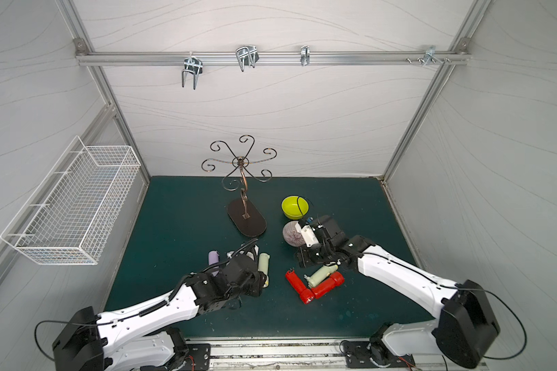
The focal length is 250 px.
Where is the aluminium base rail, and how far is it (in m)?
(354, 354), 0.749 m
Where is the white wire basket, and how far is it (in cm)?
(69, 217), 69.7 cm
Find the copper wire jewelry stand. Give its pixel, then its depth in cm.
(240, 161), 84.2 cm
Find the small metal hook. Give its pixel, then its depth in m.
(305, 58), 0.793 m
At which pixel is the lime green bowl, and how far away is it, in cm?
(292, 206), 109.7 cm
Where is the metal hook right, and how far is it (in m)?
(430, 54), 0.779 m
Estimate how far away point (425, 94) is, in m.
0.945
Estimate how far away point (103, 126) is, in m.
0.868
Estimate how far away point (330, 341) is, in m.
0.797
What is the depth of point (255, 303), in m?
0.859
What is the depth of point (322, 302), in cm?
85.4
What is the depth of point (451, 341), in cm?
43.5
